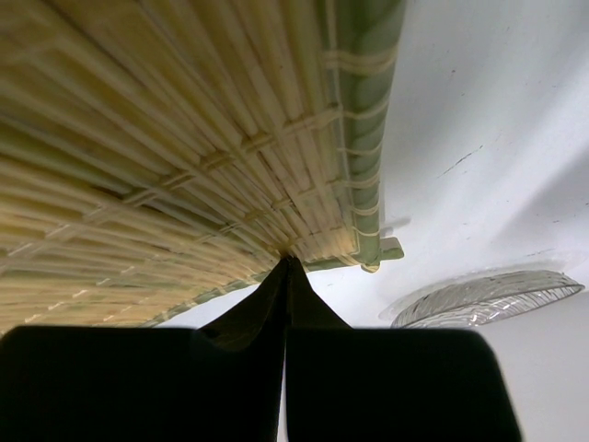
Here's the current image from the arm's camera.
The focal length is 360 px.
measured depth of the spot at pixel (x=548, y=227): 7 in
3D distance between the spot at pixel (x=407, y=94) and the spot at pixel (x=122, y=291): 5 in
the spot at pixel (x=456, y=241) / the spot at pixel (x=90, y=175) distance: 6 in
